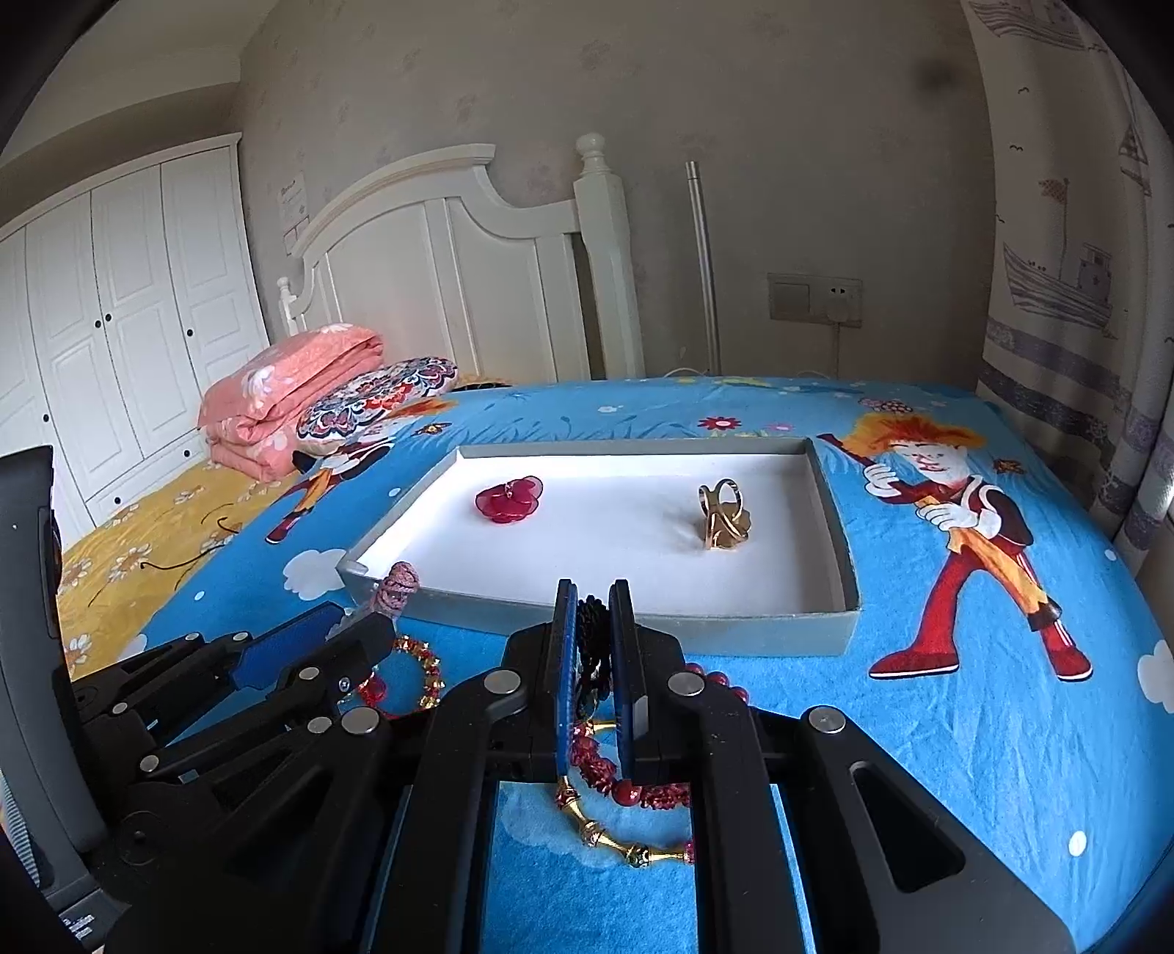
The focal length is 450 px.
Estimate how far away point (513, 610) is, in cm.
21.6
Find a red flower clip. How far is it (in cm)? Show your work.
Pixel: (511, 501)
Edges: (480, 512), (541, 491)
Size in the image = sqrt((541 - 480)**2 + (512 - 491)**2) = 65 px
True size ~ 4.6 cm
Depth = focal length * true size / size in the image = 450 * 4.6 / 65 = 31.8 cm
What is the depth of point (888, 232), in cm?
56.4
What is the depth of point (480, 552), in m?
0.30
